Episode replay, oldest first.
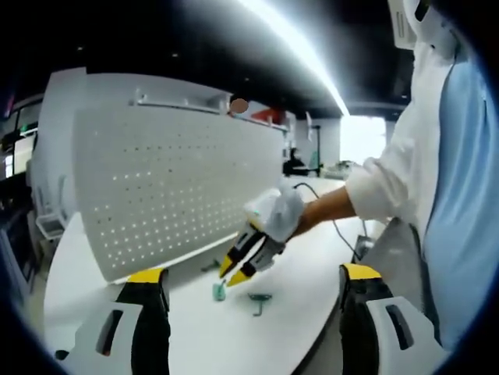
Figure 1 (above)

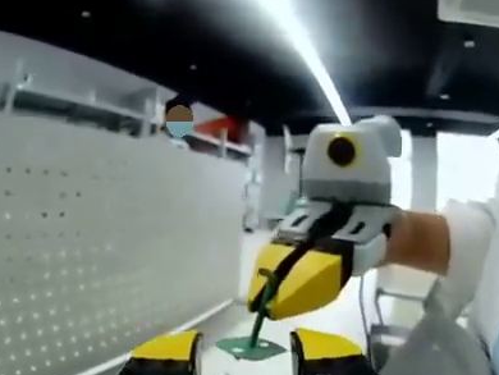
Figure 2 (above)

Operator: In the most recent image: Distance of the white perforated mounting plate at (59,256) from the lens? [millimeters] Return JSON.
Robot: {"estimate_mm": 282}
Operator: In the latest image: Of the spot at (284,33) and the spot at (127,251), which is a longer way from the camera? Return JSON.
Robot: {"estimate": "spot at (284,33)"}
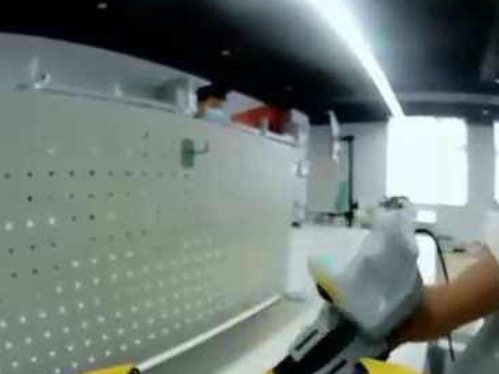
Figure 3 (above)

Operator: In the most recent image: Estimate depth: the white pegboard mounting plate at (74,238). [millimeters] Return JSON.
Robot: {"estimate_mm": 288}
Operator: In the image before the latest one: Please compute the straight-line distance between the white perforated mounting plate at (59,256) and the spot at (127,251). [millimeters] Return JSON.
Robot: {"estimate_mm": 120}
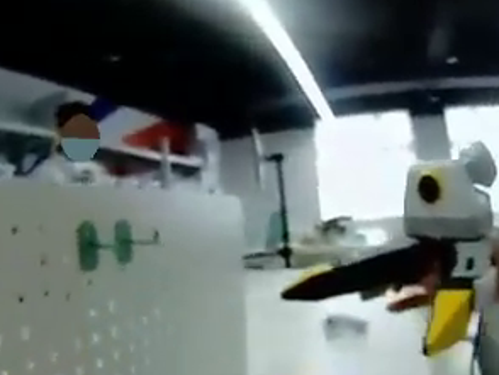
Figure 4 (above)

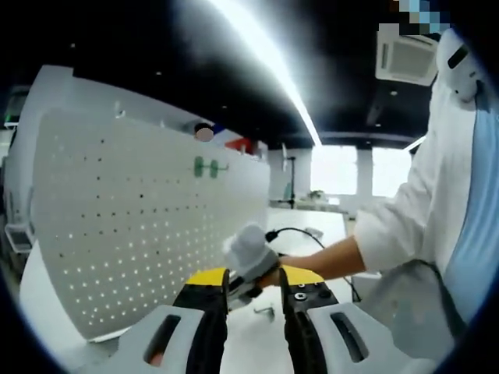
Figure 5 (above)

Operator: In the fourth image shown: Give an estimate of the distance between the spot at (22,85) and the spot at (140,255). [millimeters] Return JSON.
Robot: {"estimate_mm": 3243}
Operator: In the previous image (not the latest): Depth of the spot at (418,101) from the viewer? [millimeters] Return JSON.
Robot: {"estimate_mm": 4984}
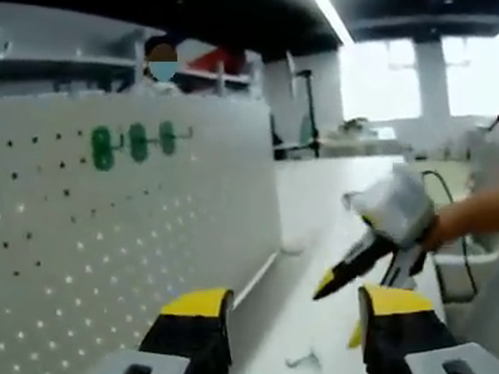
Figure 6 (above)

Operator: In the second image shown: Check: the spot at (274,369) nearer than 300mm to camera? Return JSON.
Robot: {"estimate": false}
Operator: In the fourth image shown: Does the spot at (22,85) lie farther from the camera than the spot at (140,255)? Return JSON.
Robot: {"estimate": true}
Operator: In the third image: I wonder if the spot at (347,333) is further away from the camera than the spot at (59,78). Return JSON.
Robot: {"estimate": false}
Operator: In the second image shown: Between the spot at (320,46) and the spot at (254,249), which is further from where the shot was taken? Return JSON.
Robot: {"estimate": "spot at (320,46)"}
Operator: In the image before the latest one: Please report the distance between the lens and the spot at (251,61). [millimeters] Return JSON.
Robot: {"estimate_mm": 1932}
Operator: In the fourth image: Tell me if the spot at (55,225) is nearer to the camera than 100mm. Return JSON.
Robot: {"estimate": false}
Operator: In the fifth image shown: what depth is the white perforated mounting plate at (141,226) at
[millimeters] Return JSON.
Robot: {"estimate_mm": 223}
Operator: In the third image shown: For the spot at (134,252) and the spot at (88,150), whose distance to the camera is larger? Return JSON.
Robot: {"estimate": "spot at (134,252)"}
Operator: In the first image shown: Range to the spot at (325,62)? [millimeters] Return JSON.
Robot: {"estimate_mm": 2189}
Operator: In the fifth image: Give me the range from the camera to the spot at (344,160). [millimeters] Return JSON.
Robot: {"estimate_mm": 4629}
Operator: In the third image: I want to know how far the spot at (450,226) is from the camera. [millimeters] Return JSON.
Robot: {"estimate_mm": 4192}
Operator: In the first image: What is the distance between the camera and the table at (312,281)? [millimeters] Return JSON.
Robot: {"estimate_mm": 315}
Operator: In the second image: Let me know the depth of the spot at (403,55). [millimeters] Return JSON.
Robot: {"estimate_mm": 2665}
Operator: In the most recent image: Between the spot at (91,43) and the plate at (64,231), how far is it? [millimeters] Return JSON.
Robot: {"estimate_mm": 3138}
